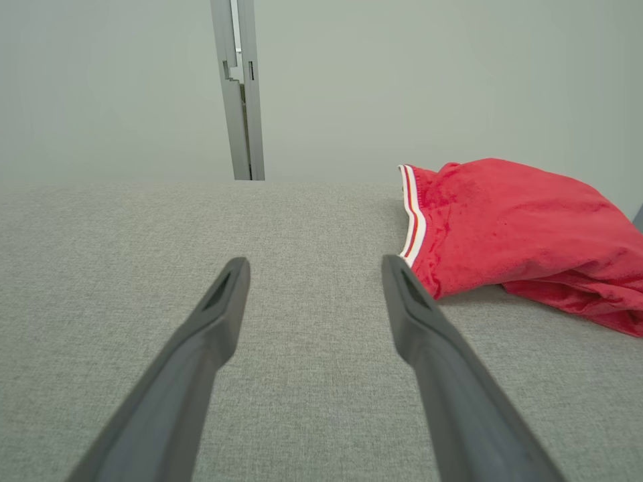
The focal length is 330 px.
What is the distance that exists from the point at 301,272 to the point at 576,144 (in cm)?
78.6

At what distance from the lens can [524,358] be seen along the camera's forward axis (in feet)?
0.77

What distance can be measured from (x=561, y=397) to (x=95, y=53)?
91.4 centimetres

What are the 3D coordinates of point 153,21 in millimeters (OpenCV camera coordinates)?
(-334, -439, 623)

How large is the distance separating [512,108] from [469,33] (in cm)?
18.2

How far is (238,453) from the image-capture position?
0.584 ft

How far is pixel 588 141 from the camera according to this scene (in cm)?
75.1

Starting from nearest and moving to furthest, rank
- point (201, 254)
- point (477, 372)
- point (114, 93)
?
1. point (477, 372)
2. point (201, 254)
3. point (114, 93)

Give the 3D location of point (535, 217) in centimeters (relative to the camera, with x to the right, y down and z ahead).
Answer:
(17.8, -2.0, 28.2)

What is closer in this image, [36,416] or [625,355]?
[36,416]

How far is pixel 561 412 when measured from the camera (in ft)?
0.68

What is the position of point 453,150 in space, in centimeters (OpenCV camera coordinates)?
(29.9, -20.6, 76.5)

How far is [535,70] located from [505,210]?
56.6 cm

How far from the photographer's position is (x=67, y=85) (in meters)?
0.68

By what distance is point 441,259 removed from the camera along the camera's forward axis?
270 mm

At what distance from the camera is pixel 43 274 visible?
0.911 ft

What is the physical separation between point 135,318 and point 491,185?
334mm

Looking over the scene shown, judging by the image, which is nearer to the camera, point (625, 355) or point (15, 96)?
point (625, 355)

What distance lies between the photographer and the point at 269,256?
309 mm

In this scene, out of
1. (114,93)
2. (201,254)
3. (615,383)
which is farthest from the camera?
(114,93)

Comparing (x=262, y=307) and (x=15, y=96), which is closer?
(x=262, y=307)

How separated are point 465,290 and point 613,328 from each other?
0.12m

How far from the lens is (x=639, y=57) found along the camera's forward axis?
657 millimetres
